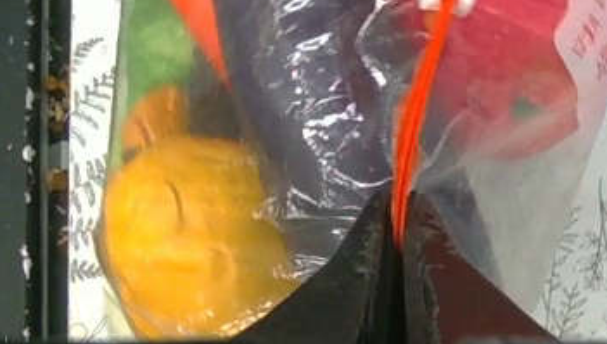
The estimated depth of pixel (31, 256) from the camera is 13.8 in.
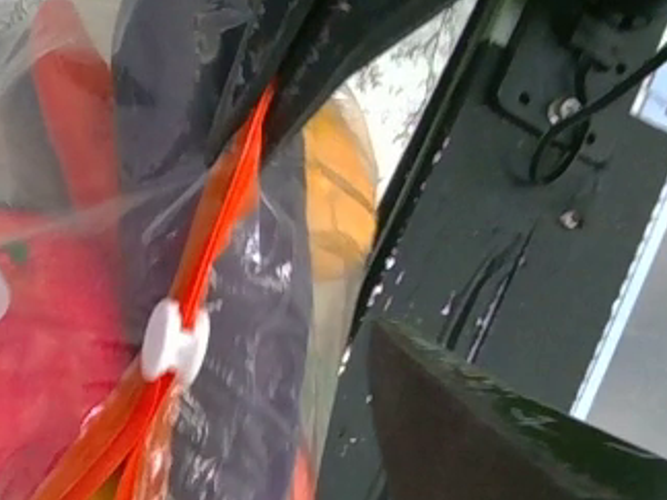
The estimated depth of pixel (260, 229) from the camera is 7.7 in.
